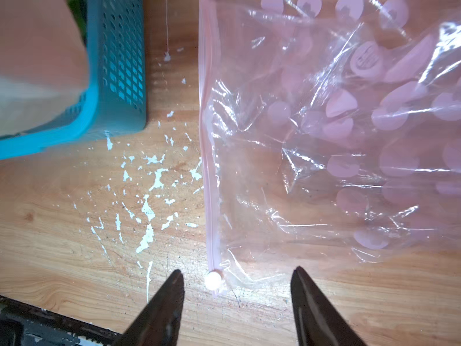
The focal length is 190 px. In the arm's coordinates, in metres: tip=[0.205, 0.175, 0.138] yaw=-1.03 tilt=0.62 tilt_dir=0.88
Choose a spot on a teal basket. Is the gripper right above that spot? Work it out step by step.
Teal basket: pixel (109, 112)
Going straight down, the gripper lands at: (266, 230)
Offset right in the image ≈ -0.146 m
Offset up in the image ≈ 0.113 m
Image right, in the arm's axes = (cos(yaw), sin(yaw)) = (cos(-1.03), sin(-1.03)) = (0.515, -0.857)
Image up, in the arm's axes = (-sin(yaw), cos(yaw)) = (0.857, 0.515)
Move = offset right · image right + offset up · image up = -0.146 · (0.515, -0.857) + 0.113 · (0.857, 0.515) = (0.022, 0.183) m
Target = tip + move = (0.205, 0.175) + (0.022, 0.183) = (0.227, 0.358) m
Distance to move = √(0.022² + 0.183²) = 0.184 m
Lined up (within 0.02 m)? 0.184 ≥ 0.02, so no
